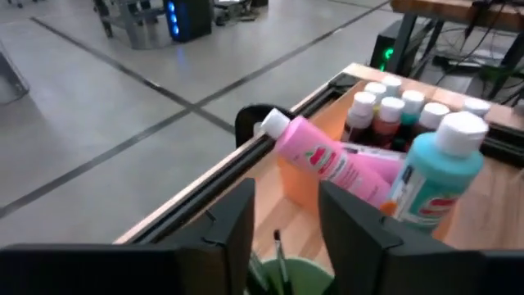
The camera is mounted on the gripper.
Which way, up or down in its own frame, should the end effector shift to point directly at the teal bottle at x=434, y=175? down
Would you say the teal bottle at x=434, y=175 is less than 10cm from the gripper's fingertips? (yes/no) no
